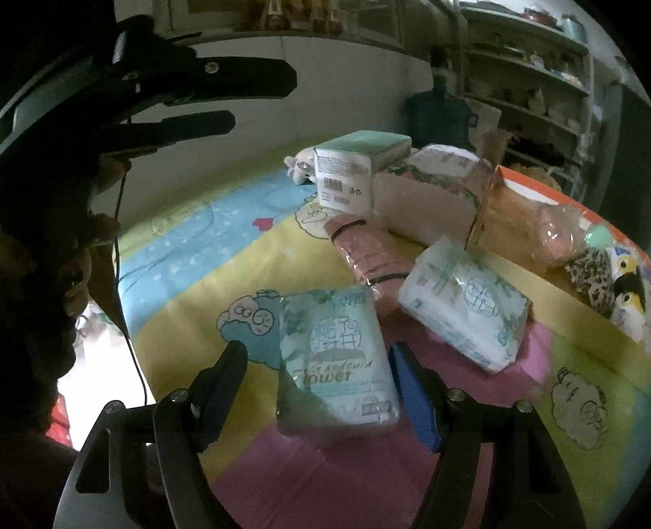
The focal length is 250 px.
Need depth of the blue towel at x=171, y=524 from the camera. not in the image
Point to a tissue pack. x=335, y=359
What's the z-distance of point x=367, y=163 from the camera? 18.8 cm
